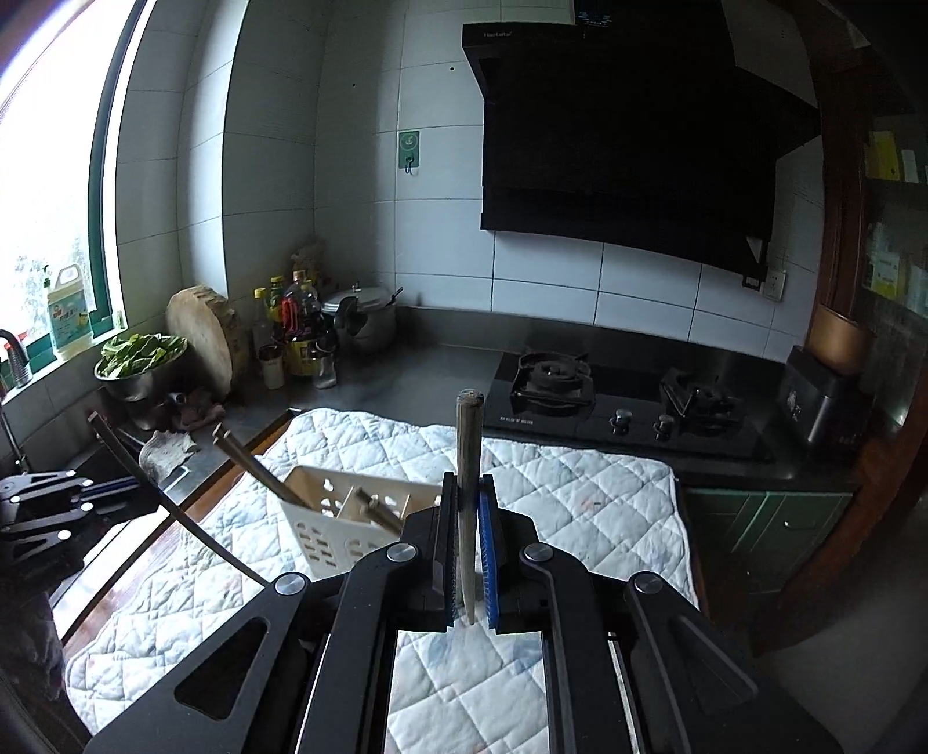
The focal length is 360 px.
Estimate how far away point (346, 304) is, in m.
0.916
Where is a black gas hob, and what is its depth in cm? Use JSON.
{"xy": [558, 396], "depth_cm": 82.6}
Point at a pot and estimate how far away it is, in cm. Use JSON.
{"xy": [362, 312], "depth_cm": 95.1}
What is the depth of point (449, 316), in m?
1.117
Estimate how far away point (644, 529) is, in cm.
44.8
